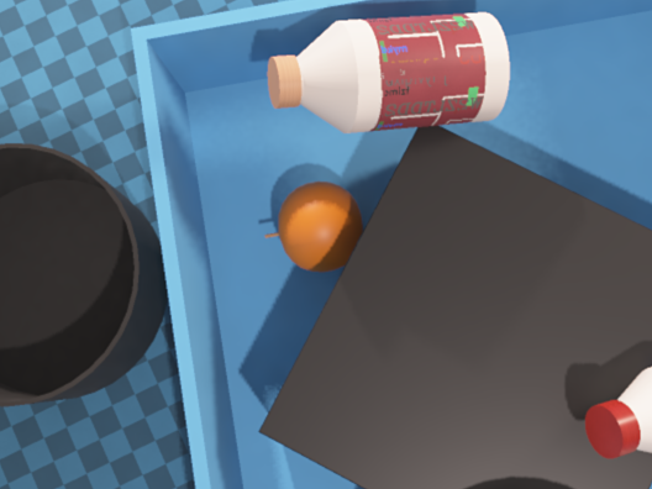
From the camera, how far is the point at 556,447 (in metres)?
0.601

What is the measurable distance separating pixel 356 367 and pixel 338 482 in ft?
0.419

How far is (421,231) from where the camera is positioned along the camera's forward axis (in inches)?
24.59

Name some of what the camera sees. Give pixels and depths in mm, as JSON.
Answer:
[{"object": "pot", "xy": [14, 280], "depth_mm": 740}, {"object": "box", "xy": [493, 338], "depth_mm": 612}]

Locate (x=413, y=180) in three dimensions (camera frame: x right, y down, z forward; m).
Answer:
(0.055, -0.040, 0.629)

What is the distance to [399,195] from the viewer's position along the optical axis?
62.9 centimetres

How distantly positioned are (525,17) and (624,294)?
21.8 centimetres

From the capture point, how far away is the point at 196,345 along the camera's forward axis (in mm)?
628

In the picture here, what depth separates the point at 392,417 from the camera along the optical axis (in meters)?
0.610

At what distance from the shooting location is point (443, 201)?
2.055 feet

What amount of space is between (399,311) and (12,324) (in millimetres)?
297

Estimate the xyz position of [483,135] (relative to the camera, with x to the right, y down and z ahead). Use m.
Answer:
(0.115, -0.080, 0.731)

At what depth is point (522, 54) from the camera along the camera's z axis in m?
0.737

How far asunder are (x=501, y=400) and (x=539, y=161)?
20.1 cm

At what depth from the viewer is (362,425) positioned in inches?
24.05
